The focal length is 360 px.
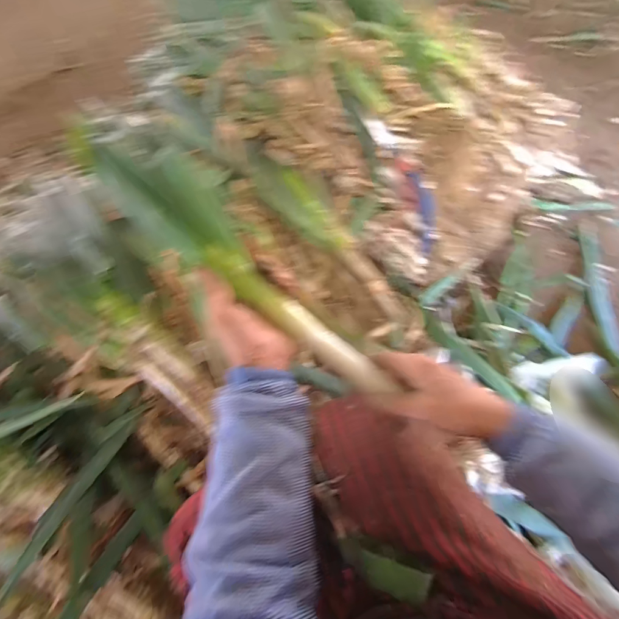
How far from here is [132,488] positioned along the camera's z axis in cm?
61.6

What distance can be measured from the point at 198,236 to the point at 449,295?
29.09 inches

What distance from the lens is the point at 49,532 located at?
57.5 centimetres

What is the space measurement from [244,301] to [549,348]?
77.9 centimetres

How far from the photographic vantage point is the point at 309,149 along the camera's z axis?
75.7cm

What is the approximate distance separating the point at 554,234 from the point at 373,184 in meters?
0.590

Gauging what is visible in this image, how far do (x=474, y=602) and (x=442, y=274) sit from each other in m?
0.624

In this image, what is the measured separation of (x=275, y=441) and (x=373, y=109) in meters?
0.691

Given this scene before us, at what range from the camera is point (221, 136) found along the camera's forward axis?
2.286 ft

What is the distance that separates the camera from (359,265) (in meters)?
0.745

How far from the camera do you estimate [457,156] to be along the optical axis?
80.8 cm

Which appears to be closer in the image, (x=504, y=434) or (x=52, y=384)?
(x=504, y=434)

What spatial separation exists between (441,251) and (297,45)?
52.9 centimetres

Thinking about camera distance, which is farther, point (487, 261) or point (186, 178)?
point (487, 261)

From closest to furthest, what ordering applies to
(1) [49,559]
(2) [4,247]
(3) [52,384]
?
(1) [49,559]
(3) [52,384]
(2) [4,247]

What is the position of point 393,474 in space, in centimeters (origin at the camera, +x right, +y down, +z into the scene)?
(9.5, 18.5, 40.7)

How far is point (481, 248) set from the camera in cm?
92.1

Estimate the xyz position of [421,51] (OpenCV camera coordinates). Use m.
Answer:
(0.277, -0.636, 0.891)

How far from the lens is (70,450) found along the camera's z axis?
69.6cm

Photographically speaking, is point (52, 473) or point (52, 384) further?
point (52, 384)

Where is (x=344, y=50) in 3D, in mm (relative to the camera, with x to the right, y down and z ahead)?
(71, -527, 738)

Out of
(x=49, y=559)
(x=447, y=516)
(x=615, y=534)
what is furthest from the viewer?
(x=49, y=559)

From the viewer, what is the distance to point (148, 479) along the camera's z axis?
623mm
